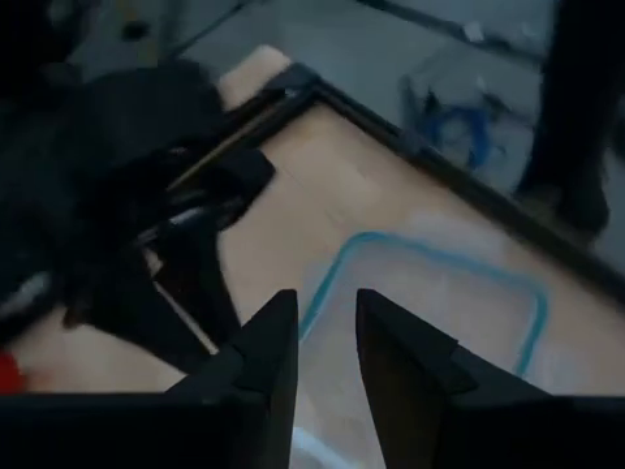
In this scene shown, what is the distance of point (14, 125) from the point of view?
0.609 feet

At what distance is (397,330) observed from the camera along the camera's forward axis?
0.082 metres

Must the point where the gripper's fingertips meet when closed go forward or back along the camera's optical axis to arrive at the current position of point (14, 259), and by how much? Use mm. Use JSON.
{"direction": "forward", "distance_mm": 37}

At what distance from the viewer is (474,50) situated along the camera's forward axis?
5.579 feet

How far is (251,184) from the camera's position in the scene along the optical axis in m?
0.233

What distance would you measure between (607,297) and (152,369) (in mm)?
407

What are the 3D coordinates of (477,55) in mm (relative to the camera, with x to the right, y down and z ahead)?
(636, -694, 1678)

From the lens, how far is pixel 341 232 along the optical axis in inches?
17.33

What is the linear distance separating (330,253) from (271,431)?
367 millimetres

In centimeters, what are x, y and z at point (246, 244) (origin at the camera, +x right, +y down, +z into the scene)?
(-7.4, 1.1, 47.1)

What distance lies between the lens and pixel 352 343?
373mm

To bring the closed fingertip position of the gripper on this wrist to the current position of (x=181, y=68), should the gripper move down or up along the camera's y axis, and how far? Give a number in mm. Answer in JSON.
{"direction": "up", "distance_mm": 88}

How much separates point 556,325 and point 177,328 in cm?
29.0

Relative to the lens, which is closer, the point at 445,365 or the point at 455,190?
the point at 445,365

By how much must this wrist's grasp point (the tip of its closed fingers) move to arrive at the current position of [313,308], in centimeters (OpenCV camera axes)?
(-0.3, 5.1, 29.2)

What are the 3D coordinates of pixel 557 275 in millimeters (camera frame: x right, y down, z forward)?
(199, 33, 355)

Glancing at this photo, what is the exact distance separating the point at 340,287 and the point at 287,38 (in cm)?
199.9

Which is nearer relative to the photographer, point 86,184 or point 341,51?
point 86,184

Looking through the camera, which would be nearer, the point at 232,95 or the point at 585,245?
the point at 585,245

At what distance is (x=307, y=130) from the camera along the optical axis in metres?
0.540

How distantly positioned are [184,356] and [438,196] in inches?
12.47

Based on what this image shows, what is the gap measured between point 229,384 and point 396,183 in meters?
0.413

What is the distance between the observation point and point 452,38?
1774 mm

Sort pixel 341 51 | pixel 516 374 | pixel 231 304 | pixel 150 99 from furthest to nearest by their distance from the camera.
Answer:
pixel 341 51
pixel 516 374
pixel 231 304
pixel 150 99

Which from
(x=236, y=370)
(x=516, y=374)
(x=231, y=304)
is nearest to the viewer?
(x=236, y=370)

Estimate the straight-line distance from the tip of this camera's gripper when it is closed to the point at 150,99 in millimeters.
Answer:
112

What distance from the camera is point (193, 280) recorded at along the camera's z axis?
0.682ft
